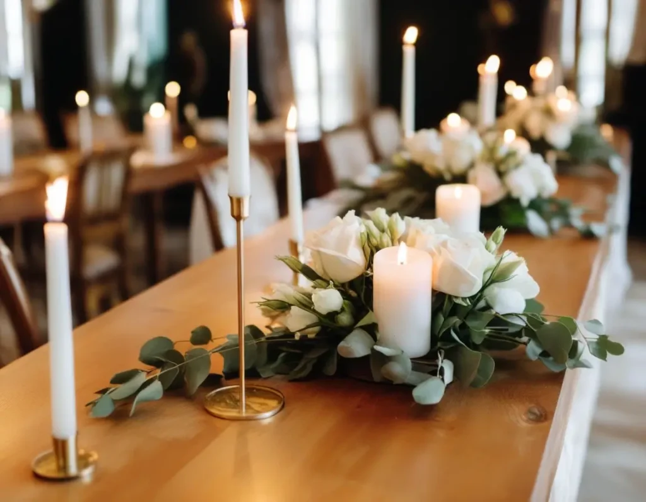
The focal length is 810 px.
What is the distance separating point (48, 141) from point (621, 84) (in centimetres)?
415

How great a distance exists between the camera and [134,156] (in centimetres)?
384

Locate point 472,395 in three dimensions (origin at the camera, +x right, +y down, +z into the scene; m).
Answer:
(0.19, 0.19, 1.04)

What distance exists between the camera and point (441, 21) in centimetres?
646

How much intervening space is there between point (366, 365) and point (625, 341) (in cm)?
259

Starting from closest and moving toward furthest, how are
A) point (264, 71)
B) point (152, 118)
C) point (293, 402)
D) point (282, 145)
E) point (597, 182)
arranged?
point (293, 402)
point (597, 182)
point (152, 118)
point (282, 145)
point (264, 71)

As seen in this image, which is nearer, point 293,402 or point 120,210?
point 293,402

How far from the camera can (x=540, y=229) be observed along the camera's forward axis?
1937 mm

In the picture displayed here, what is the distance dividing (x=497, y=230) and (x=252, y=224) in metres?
1.37

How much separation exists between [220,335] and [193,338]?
131 millimetres

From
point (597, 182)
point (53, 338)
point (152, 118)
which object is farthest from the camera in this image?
point (152, 118)

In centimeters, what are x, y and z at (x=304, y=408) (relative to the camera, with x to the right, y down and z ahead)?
(-2, 20, 101)

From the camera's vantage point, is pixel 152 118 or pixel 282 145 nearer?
pixel 152 118

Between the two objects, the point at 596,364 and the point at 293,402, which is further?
the point at 596,364

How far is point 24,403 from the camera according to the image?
1.03 meters

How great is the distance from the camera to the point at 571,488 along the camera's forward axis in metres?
1.59

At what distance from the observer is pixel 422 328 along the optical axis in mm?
1045

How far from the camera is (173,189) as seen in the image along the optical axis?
20.2ft

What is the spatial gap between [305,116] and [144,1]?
152 centimetres

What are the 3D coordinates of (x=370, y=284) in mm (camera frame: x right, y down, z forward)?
(65, 46, 1109)

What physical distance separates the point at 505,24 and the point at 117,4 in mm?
2914

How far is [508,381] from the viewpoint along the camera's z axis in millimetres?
1077

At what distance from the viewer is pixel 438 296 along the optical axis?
3.55 feet
